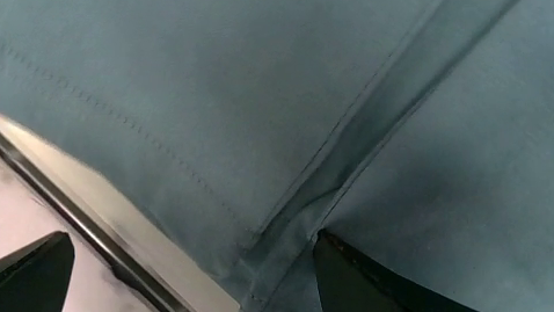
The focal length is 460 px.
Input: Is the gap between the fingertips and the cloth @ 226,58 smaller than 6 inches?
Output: yep
